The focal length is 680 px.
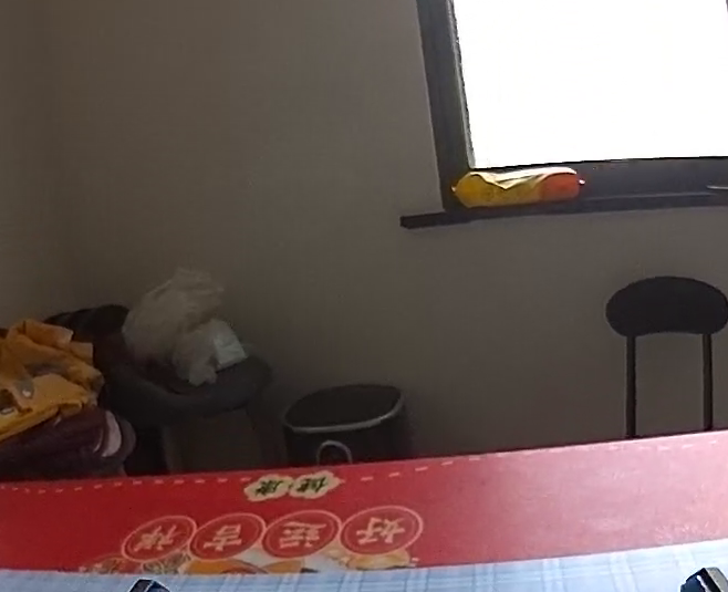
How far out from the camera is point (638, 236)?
4.237 feet

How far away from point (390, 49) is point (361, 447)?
0.78 metres

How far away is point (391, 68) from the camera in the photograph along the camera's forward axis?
1323 mm

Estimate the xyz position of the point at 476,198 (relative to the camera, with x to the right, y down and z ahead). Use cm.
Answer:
(21.8, -19.5, 133.3)

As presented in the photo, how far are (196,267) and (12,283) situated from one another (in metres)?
0.40

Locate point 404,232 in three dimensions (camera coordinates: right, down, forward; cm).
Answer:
(7.9, -12.7, 136.8)

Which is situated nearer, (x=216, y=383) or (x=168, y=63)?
(x=216, y=383)

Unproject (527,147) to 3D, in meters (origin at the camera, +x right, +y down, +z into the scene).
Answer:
(0.346, -0.329, 1.440)

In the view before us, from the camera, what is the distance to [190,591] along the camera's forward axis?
1.655 feet

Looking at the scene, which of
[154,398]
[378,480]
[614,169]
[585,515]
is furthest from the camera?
[614,169]

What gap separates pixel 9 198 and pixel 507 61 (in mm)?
1079

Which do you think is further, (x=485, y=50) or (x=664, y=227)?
(x=485, y=50)

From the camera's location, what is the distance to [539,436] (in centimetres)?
138.0

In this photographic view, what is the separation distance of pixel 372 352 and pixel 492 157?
49.6 centimetres

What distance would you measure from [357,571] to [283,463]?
3.155ft

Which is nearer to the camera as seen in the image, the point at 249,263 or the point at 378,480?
the point at 378,480

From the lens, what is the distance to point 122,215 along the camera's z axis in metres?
1.45

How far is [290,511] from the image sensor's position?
0.62m

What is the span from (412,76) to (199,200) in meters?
0.50

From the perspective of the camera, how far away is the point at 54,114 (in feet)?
4.70

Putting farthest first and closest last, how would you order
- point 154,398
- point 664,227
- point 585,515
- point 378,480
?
point 664,227 > point 154,398 > point 378,480 > point 585,515

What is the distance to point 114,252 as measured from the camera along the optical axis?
4.799 ft

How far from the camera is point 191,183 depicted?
1.42 m
